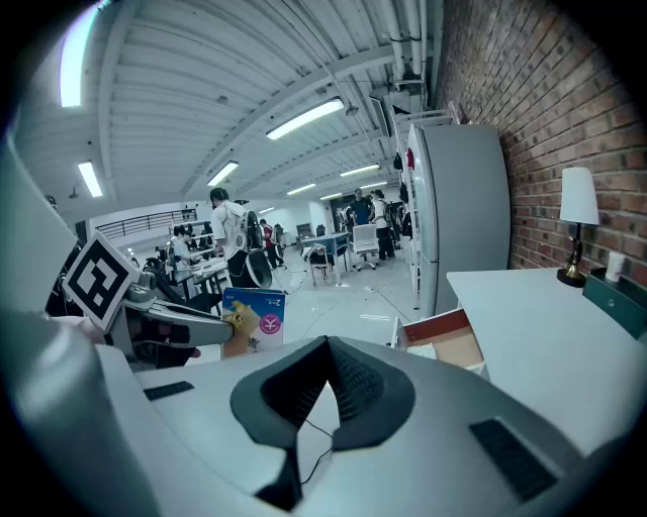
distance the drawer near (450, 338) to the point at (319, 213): 8.05 metres
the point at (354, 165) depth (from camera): 8.06 metres
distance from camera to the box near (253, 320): 0.34 metres
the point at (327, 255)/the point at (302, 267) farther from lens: The point at (302, 267)
